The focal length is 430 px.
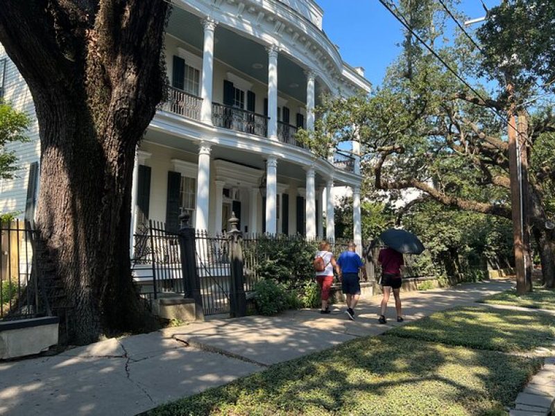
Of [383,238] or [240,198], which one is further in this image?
[240,198]

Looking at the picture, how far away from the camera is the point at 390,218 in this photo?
23953mm

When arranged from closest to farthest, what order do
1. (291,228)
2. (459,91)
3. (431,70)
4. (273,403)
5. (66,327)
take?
(273,403), (66,327), (431,70), (459,91), (291,228)

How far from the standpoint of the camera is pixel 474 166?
18781mm

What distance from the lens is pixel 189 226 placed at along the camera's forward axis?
7.92 metres

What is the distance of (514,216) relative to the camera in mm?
14438

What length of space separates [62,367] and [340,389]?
2.99 metres

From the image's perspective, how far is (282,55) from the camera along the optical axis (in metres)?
15.7

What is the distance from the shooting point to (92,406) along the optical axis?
356cm

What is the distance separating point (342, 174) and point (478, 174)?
6157 mm

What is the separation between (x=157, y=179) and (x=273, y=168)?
158 inches

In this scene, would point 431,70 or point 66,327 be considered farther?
point 431,70

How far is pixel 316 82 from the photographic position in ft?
59.2

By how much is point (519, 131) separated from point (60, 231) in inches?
599

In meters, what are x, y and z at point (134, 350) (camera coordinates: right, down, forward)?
(-1.76, 1.75, 5.26)

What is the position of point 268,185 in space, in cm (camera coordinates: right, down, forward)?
(-30, -78, 1481)

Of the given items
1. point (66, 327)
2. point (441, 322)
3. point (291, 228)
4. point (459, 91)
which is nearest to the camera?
point (66, 327)

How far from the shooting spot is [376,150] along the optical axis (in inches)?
575

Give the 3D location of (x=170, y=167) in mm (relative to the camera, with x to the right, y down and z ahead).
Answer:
(-3722, -1409, 14844)

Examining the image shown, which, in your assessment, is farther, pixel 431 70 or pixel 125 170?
pixel 431 70

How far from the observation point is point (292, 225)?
20391mm

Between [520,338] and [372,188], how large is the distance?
66.4ft

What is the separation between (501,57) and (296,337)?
34.5 ft
